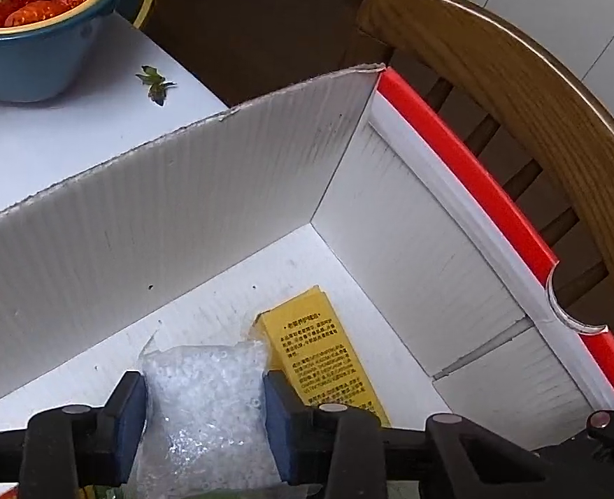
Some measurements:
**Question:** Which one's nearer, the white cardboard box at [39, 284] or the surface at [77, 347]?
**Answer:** The white cardboard box at [39, 284].

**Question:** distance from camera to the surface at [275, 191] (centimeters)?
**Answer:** 21.4 cm.

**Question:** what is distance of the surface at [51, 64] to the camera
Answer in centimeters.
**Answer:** 22.9 cm.

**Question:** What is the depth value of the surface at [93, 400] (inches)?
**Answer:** 7.9 in.

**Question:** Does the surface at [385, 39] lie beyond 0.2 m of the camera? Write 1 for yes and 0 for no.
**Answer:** 1

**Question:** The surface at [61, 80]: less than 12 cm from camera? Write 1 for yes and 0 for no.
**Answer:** 0

